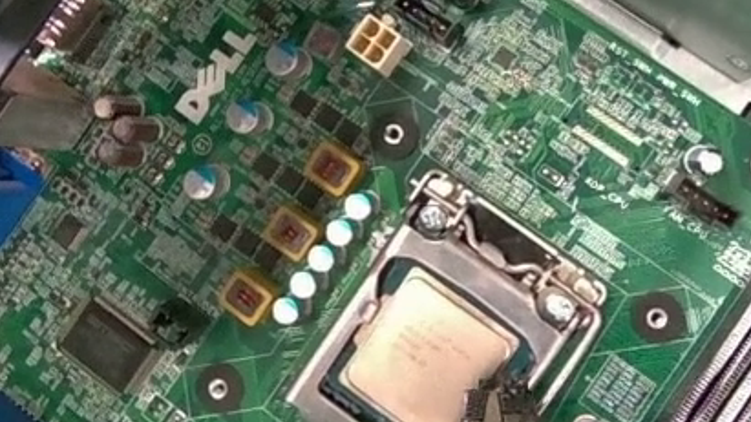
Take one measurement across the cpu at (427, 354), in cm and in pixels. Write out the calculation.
True size ≈ 3.2 cm
Opposite edges: (386, 413), (464, 302)
Size in the image = √((464 - 386)² + (413 - 302)²) = 136 px
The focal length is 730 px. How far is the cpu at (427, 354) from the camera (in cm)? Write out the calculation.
Depth = focal length · true size / size in the image = 730 · 3.2 / 136 = 17.2 cm
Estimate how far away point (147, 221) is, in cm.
18.3
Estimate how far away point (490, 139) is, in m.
0.176
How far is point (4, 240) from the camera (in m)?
0.185
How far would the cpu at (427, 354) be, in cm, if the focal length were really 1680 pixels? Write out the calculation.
Depth = focal length · true size / size in the image = 1680 · 3.2 / 136 = 39.5 cm
